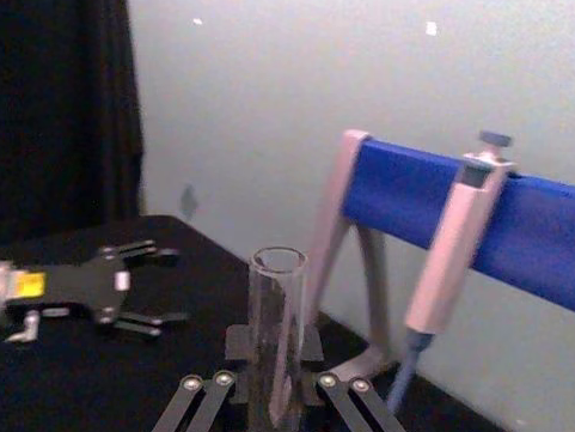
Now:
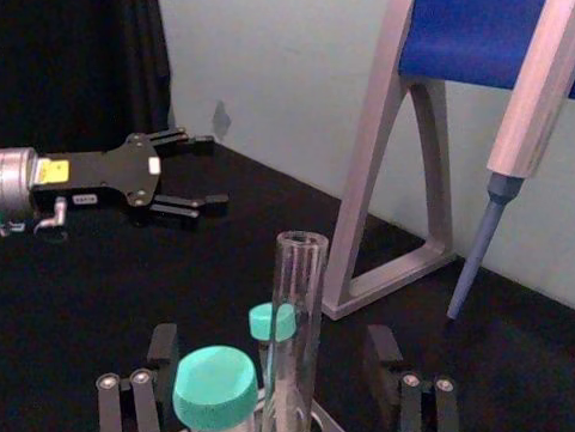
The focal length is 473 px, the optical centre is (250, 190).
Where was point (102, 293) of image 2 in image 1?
[63, 392]
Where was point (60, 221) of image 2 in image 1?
[30, 336]
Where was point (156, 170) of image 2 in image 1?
[123, 286]
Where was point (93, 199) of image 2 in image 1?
[63, 312]
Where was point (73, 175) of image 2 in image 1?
[46, 289]
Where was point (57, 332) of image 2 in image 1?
out of view
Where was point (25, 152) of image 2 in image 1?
[3, 266]
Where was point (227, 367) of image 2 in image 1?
out of view
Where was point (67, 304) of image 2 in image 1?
[28, 403]
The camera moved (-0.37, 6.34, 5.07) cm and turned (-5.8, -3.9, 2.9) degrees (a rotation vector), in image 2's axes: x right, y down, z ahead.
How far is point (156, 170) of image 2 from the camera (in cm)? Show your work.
In image 1: (123, 286)
Lens distortion: small
Corrected for the turn = (123, 286) rotated by (5.8, 3.9, -2.9) degrees = (162, 241)
Shift in y = 241 − 170 = 71 px
Pixels from centre = 241 − 190 = 51 px
Depth = (focal length × move down − pixels from centre × move ahead) / shift = (473 × 6.34 − 51 × 5.07) / 71 = (2998.82 − 258.57) / 71 = 2740.25 / 71 = 38.6 cm
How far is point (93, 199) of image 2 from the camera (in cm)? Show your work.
In image 1: (63, 312)
Lens distortion: small
Corrected for the turn = (63, 312) rotated by (5.8, 3.9, -2.9) degrees = (108, 268)
Shift in y = 268 − 199 = 69 px
Pixels from centre = 268 − 190 = 78 px
Depth = (focal length × move down − pixels from centre × move ahead) / shift = (473 × 6.34 − 78 × 5.07) / 69 = (2998.82 − 395.46) / 69 = 2603.36 / 69 = 37.7 cm
